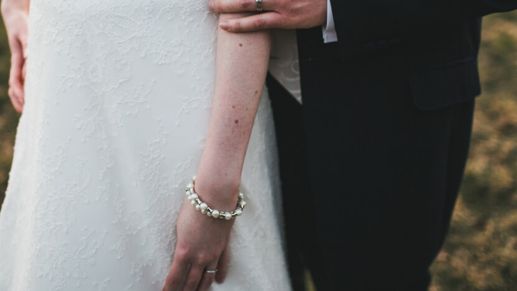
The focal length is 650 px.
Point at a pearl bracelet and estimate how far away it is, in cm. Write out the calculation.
Pixel: (208, 208)
Endpoints: (184, 193), (241, 213)
Size in the image = √((241 − 184)² + (213 − 193)²) = 60 px
Physical size ≈ 7.5 cm
Distance from the camera = focal length × physical size / size in the image = 650 × 7.5 / 60 = 81.2 cm
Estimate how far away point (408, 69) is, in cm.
88.1
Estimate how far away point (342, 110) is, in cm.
89.9
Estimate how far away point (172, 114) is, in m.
0.843
